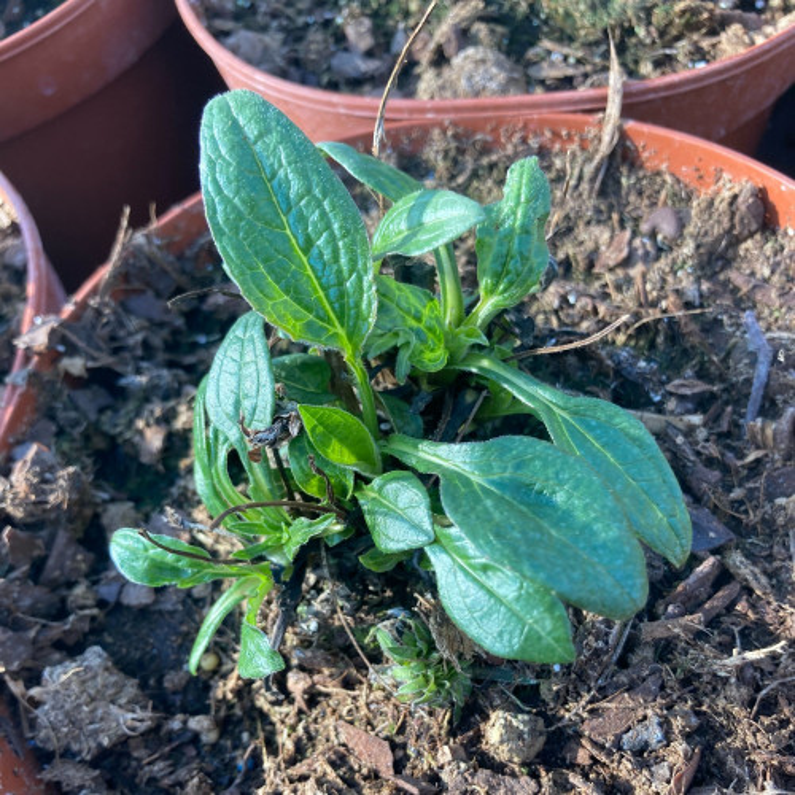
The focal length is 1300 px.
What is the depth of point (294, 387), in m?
0.271
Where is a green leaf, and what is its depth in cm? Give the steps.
Position in the image: (286, 224)
Endpoints: (220, 97), (353, 355)
Apparent size = √((353 - 220)² + (355 - 97)²) = 290 px
Real size ≈ 5.4 cm
Distance from the camera = focal length · real size / apparent size = 1300 · 5.4 / 290 = 24.2 cm
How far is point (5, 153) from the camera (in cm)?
38.4
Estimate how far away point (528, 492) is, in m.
0.233
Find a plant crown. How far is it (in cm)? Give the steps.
Position in the image: (383, 439)
Endpoints: (202, 124), (570, 659)
Apparent size = √((570 - 202)² + (659 - 124)²) = 649 px
Real size ≈ 12.4 cm
Distance from the camera = focal length · real size / apparent size = 1300 · 12.4 / 649 = 24.8 cm
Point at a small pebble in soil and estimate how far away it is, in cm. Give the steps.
Position in the image: (88, 706)
Endpoints: (35, 711), (148, 701)
Apparent size = √((148 - 35)² + (711 - 701)²) = 113 px
Real size ≈ 2.5 cm
Distance from the camera = focal length · real size / apparent size = 1300 · 2.5 / 113 = 28.8 cm
